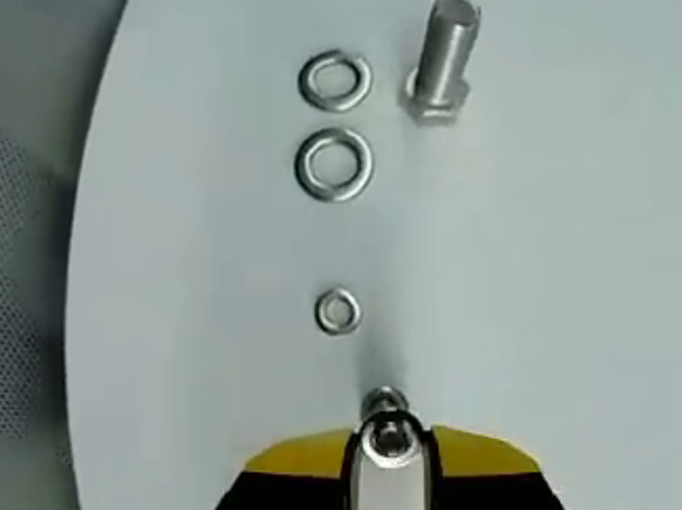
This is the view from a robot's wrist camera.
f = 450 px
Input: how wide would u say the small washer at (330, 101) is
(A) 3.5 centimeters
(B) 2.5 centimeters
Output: (A)
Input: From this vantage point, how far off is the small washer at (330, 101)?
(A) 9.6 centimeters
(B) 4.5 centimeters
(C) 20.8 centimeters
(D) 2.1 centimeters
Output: (C)
